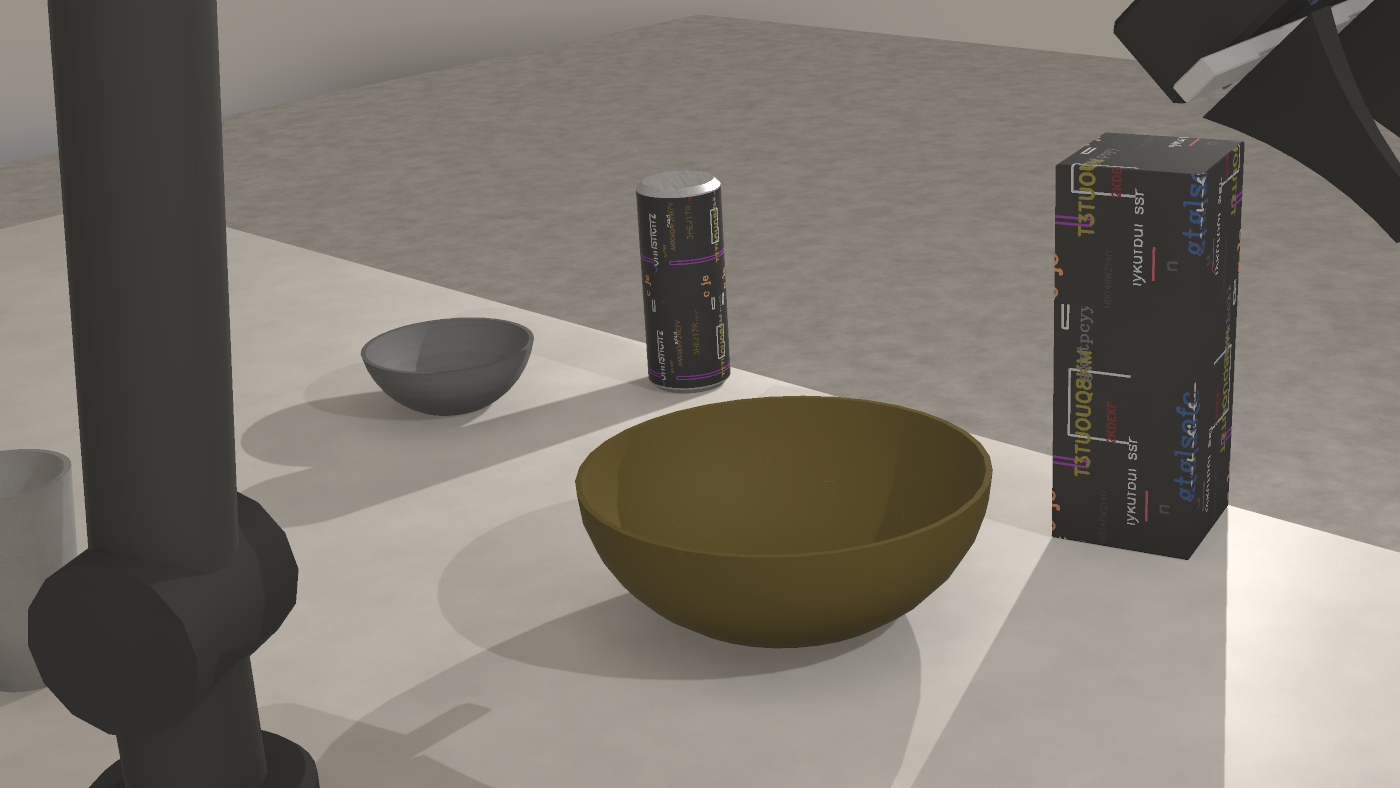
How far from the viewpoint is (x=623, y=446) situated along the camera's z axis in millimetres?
952

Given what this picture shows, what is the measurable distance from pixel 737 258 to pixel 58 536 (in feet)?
10.893

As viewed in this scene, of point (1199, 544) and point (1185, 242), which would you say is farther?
point (1199, 544)

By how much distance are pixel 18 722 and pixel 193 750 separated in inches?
7.81

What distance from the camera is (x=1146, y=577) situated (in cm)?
93.1

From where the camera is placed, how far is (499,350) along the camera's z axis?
4.081ft

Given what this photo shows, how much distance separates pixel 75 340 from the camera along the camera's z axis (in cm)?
65.4

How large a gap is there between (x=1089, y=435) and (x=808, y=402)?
0.144 meters

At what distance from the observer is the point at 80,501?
43.18 inches

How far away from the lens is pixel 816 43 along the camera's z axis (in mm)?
6586

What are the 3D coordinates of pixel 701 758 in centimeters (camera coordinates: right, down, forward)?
(0.1, 15.2, 79.5)

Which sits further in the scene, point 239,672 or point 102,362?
point 239,672

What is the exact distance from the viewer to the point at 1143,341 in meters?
0.919

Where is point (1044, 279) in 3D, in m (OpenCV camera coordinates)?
(0.703, -0.234, 3.882)

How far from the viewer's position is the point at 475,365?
124.8 cm

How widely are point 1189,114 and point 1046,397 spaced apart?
2.258 meters

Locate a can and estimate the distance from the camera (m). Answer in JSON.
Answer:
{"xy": [683, 280], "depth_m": 1.181}
